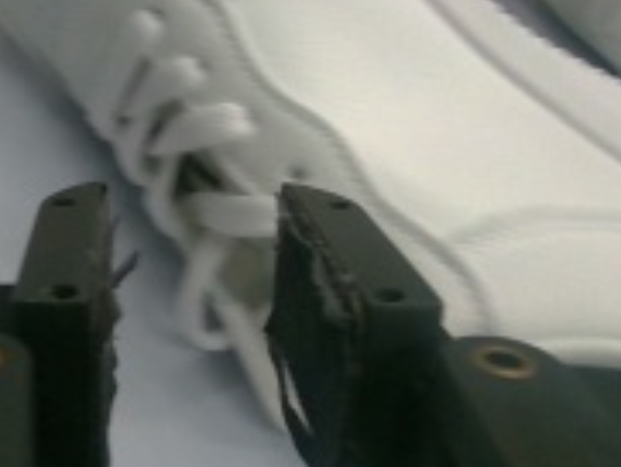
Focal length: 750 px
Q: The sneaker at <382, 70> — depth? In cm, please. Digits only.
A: 16.8
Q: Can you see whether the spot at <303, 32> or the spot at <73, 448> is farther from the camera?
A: spot at <303, 32>
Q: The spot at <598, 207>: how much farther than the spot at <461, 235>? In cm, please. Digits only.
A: 2.4
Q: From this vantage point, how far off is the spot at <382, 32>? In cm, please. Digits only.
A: 17.2
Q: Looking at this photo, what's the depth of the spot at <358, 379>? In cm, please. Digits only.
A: 8.3
